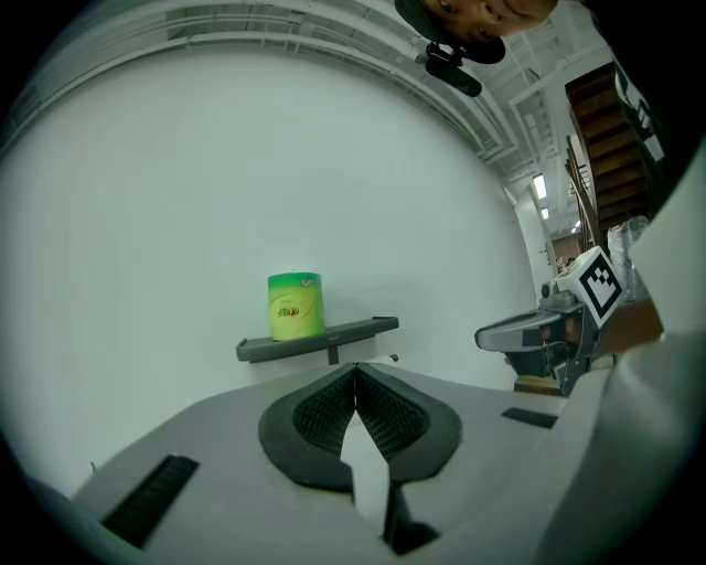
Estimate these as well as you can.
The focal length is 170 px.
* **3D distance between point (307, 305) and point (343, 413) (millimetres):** 183
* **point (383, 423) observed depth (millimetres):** 73
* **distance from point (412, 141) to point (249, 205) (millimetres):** 855
